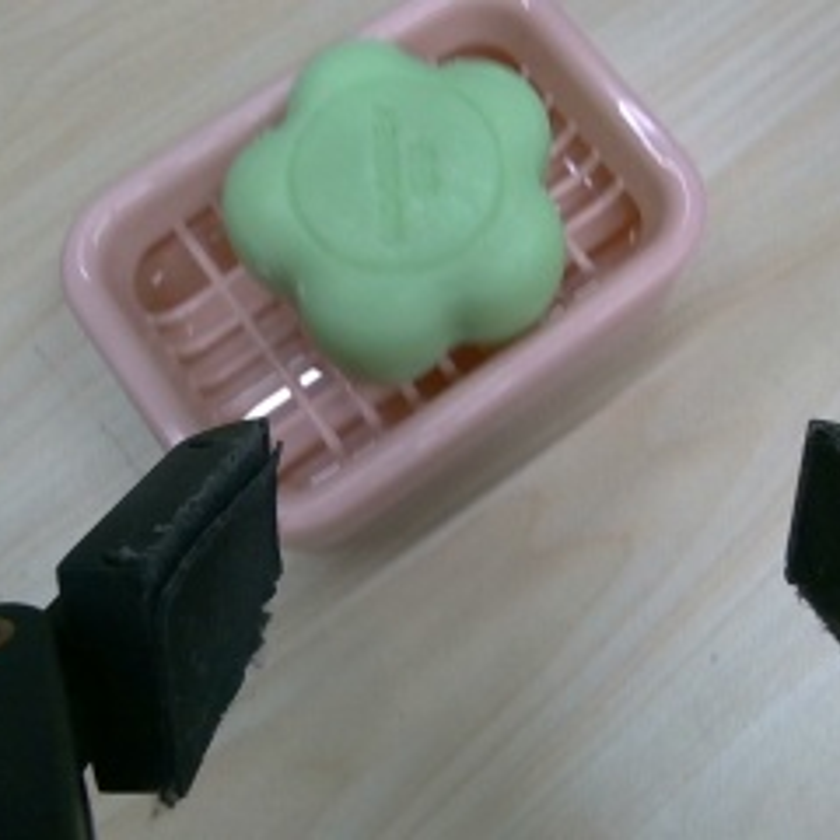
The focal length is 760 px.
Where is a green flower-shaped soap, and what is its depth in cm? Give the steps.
Location: (393, 222)
Endpoints: (295, 87), (533, 324)
Apparent span = √((533 - 295)² + (324 - 87)²) = 336 px
Actual span ≈ 6.3 cm
Depth = focal length · actual span / apparent span = 760 · 6.3 / 336 = 14.2 cm
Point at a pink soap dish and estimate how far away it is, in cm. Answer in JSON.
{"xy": [194, 330], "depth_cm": 16.6}
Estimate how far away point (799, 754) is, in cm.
16.7
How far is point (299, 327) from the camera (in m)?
0.17
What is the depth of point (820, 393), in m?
0.18
